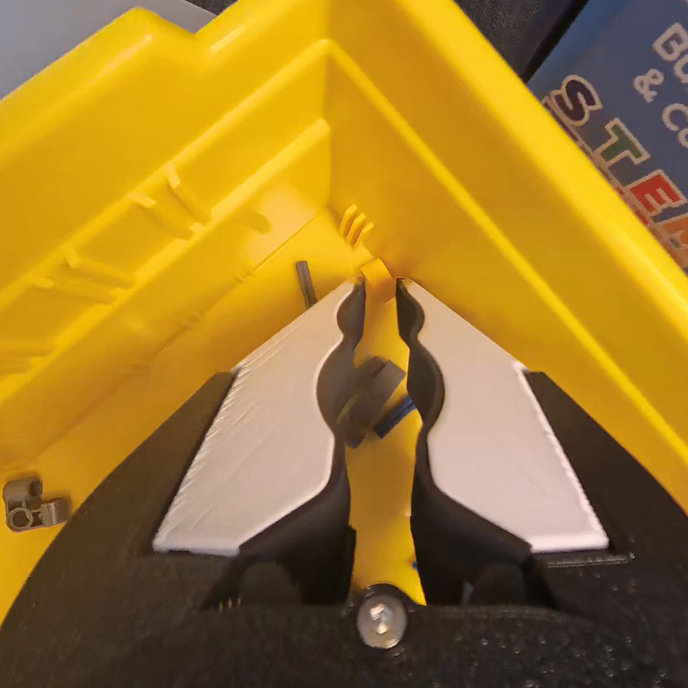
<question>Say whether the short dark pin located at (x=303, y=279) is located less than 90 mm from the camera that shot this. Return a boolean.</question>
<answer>false</answer>
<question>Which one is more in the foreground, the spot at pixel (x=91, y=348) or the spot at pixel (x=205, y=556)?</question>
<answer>the spot at pixel (x=205, y=556)</answer>
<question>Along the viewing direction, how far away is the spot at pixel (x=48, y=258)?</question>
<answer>roughly 85 mm</answer>
